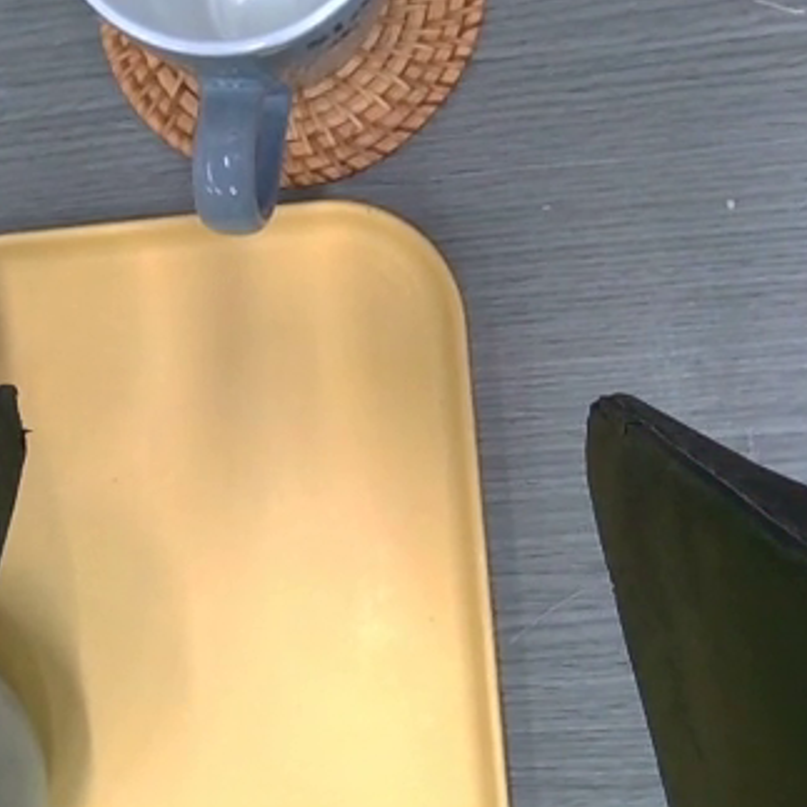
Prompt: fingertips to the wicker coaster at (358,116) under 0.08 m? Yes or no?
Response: no

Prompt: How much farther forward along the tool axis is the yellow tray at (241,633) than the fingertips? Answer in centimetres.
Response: 2.1 cm

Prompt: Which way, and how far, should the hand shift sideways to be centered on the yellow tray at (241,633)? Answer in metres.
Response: 0.018 m to the left

